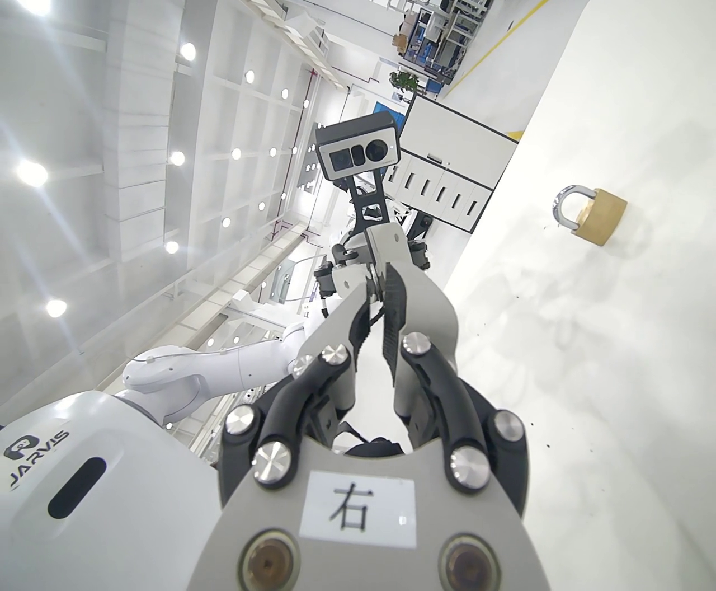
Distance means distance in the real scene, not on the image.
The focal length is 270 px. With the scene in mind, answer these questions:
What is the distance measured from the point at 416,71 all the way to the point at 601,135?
20.073ft

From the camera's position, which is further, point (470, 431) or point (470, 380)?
point (470, 380)

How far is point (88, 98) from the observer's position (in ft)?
7.459

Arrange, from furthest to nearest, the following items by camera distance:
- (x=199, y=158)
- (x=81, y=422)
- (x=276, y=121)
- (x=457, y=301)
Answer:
(x=276, y=121) → (x=199, y=158) → (x=457, y=301) → (x=81, y=422)

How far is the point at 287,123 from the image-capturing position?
210.12 inches

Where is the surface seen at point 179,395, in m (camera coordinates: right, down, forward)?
(-0.312, 0.195, 0.452)

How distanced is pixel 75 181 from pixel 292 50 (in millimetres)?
4083

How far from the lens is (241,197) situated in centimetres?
491.1

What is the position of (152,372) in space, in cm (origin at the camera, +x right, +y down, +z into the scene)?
(-34.5, 15.0, 43.4)

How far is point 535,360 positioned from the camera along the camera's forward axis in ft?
0.895

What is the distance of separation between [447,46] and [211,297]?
6.208 meters

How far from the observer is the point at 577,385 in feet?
0.712

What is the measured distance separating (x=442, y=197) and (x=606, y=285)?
77.63 inches

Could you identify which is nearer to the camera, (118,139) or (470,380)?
(470,380)

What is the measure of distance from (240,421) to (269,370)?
43.2cm

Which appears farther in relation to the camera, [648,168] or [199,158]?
[199,158]

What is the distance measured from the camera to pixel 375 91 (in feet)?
18.112

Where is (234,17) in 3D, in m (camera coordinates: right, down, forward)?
(-1.621, -3.467, 3.248)

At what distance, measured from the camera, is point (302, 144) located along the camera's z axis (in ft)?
18.989

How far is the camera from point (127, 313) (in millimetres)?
3590

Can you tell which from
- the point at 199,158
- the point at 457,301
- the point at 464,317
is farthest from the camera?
the point at 199,158

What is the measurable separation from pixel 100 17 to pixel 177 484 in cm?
370.7

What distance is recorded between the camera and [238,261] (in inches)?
216.93
